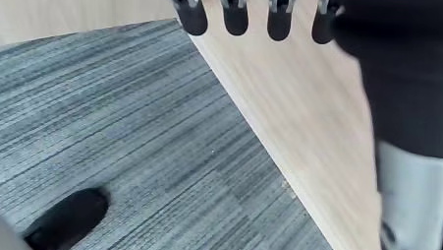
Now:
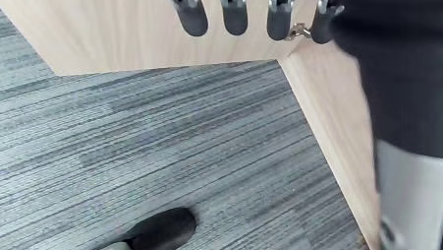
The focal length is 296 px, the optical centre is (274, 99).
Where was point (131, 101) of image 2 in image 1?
[0, 85]
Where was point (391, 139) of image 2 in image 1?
on the gripper
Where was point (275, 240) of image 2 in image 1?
[200, 203]
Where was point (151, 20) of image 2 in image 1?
out of view
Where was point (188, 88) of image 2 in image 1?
[71, 61]
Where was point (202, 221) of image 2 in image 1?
[115, 201]
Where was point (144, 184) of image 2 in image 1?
[37, 174]
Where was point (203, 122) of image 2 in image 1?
[99, 97]
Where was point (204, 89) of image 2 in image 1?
[94, 60]
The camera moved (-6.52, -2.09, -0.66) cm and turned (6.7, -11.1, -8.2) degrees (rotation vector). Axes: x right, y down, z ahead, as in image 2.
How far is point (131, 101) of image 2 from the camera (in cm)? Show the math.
Match in image 1: (0, 85)
Lens distortion: small
Corrected for the turn = (0, 85) rotated by (-6.7, 11.1, 8.2) degrees = (94, 89)
Parallax in x = 94 - 131 = -37 px
Pixels from centre = 94 - 274 = -180 px
Depth = (focal length × move right - pixels from centre × move ahead) / parallax = (296 × (-6.52) - (-180) × (-0.66)) / (-37) = (-1929.92 - 118.8) / (-37) = -2048.72 / (-37) = 55.4 cm
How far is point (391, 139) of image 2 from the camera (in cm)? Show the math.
Match in image 1: it moves with the camera, so can't triangulate
Estimated depth ≈ 5.5 cm
